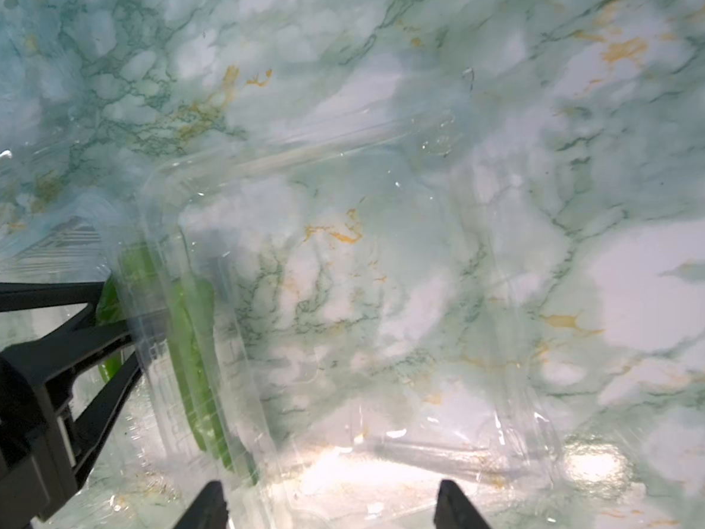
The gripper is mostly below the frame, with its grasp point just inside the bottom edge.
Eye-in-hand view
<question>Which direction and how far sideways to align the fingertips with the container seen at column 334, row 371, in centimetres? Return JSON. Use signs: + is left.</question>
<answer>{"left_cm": -0.8}</answer>
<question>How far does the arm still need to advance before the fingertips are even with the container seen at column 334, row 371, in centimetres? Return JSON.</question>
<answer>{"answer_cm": 8.9}</answer>
